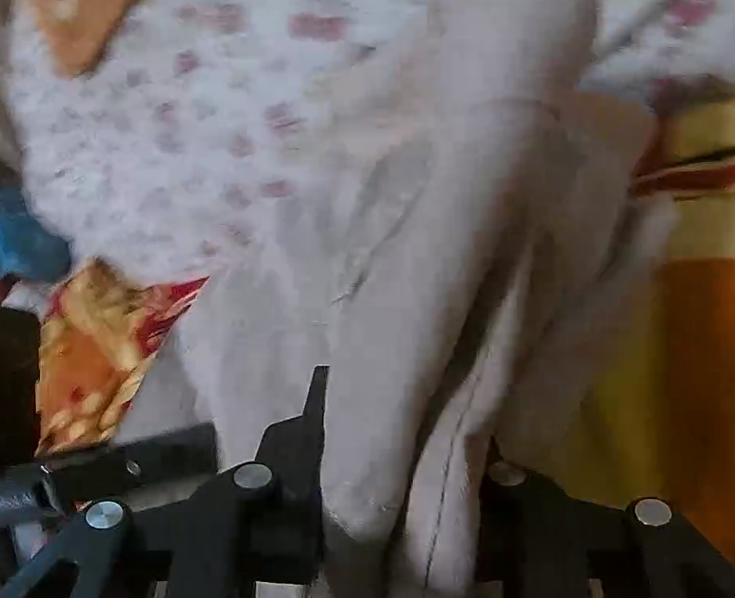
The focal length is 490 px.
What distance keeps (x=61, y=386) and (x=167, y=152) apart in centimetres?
43.9

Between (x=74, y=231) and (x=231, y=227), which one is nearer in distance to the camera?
(x=231, y=227)

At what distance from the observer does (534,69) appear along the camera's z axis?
0.099 metres

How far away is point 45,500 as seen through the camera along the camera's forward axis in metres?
0.143

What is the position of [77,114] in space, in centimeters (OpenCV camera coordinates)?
(-41.6, -25.3, 57.6)

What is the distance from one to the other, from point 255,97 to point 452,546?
390mm

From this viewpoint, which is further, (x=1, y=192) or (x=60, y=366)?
(x=1, y=192)

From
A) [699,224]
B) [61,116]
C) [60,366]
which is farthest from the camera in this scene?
[60,366]

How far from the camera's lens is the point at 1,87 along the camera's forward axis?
2.444 feet

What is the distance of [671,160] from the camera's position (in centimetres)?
21.4

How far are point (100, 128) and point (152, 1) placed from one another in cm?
25.3

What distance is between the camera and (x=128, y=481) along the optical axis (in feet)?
0.543

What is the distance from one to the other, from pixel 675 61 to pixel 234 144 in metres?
0.365

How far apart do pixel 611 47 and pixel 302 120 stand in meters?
0.233

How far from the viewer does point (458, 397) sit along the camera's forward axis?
86mm

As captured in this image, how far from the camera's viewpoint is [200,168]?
1.557 ft

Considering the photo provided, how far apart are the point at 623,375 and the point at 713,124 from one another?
5.63 inches

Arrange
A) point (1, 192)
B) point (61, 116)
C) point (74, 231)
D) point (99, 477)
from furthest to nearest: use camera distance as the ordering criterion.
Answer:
point (1, 192)
point (74, 231)
point (61, 116)
point (99, 477)

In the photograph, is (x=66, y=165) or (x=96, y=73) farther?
(x=66, y=165)

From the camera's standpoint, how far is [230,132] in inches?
16.60

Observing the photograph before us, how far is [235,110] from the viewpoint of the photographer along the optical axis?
0.407m

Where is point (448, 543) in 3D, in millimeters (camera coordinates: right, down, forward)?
(13, 41, 73)

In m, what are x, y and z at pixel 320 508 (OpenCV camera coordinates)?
(-0.008, 0.037, 0.081)
